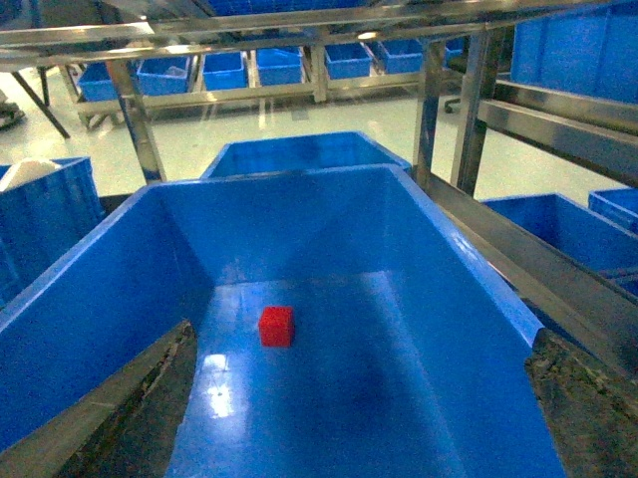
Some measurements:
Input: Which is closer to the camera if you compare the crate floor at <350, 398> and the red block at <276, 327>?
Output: crate floor
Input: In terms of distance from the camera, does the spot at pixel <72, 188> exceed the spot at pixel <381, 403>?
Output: yep
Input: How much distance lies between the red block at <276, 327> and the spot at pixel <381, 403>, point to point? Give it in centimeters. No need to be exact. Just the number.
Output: 15
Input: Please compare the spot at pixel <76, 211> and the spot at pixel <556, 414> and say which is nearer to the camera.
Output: spot at pixel <556, 414>
